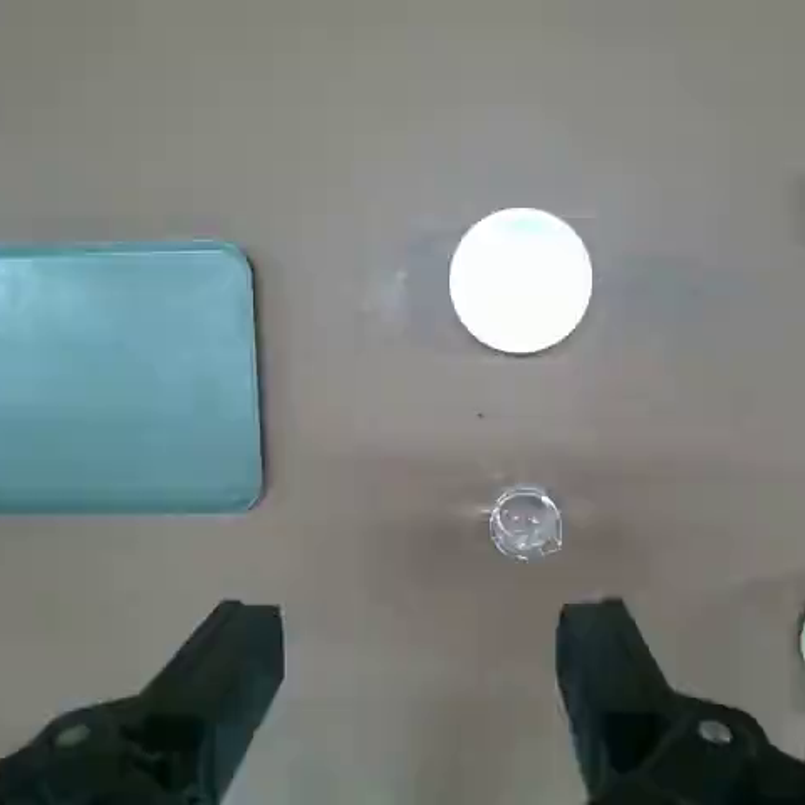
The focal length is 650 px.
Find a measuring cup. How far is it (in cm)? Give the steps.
Location: (525, 522)
Opposite edges: (488, 523), (562, 523)
Apparent span = 562 - 488 = 74 px
Actual span ≈ 7.0 cm
Distance from the camera = focal length · actual span / apparent span = 650 · 7.0 / 74 = 61.5 cm
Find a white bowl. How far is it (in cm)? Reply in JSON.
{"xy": [519, 282], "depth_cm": 57.9}
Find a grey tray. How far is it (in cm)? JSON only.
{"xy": [84, 378], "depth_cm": 60.4}
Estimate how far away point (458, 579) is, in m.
0.622
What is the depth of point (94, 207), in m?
0.588
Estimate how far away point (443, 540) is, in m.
0.618
